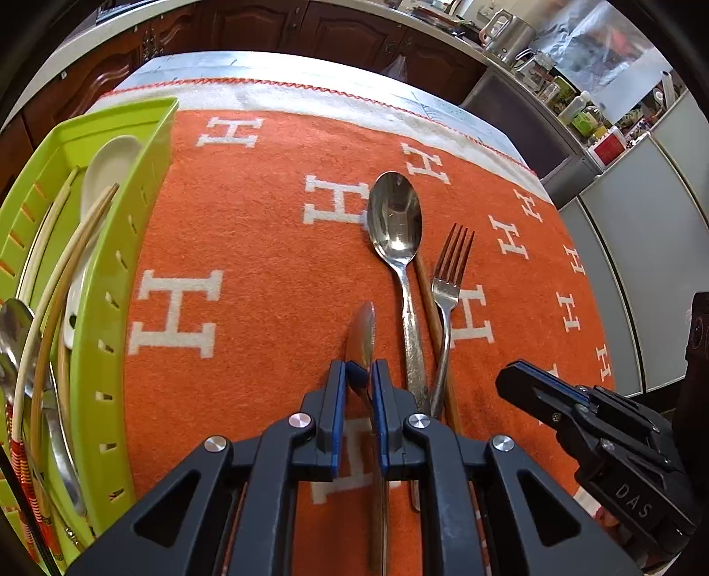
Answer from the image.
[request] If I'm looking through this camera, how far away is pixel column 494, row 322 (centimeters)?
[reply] About 18.0 cm.
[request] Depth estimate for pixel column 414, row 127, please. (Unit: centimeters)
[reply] 25.7 cm, roughly.
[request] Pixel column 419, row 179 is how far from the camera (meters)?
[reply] Pixel column 419, row 179 sits about 0.214 m away.
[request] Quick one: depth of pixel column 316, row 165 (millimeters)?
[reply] Approximately 179 mm.
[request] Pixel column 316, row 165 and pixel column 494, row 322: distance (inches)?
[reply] Roughly 6.8 in.
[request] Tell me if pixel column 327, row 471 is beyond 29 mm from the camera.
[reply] Yep
